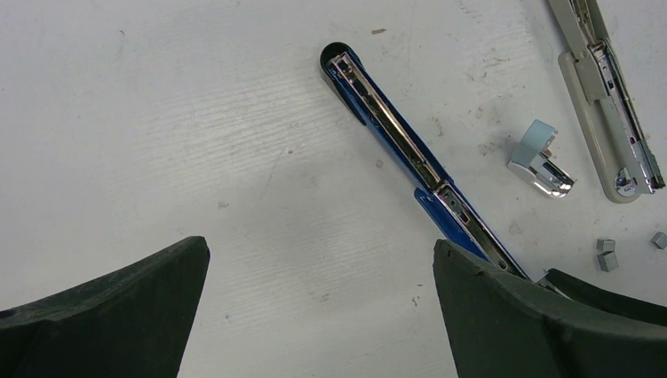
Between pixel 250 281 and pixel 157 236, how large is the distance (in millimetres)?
86

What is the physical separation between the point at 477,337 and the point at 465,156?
26.1 cm

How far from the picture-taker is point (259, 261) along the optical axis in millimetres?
330

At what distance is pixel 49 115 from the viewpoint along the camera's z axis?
0.30 m

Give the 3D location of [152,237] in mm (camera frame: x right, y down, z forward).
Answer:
(-151, 40, 318)

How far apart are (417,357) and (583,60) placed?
0.30m

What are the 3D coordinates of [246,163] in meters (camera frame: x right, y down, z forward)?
(-0.073, -0.021, 0.321)

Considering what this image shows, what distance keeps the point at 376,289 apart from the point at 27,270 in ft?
0.96

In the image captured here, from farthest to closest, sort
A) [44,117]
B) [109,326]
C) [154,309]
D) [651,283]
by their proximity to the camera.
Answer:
[651,283]
[44,117]
[154,309]
[109,326]

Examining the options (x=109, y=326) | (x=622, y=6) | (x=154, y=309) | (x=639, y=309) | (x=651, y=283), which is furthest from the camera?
(x=651, y=283)

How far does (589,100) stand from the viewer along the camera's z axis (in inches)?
13.36

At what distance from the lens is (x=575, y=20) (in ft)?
1.04

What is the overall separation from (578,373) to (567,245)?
0.35 metres

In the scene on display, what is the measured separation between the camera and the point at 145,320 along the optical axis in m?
0.10

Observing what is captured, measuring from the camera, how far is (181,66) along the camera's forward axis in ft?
1.01

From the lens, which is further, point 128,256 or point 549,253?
point 549,253

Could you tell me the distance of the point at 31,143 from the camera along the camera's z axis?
301 millimetres

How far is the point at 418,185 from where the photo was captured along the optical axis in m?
0.34

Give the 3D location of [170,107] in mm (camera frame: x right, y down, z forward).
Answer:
(-131, -66, 311)

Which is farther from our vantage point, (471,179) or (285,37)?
(471,179)

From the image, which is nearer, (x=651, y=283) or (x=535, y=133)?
(x=535, y=133)

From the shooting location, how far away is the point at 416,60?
33.0 centimetres
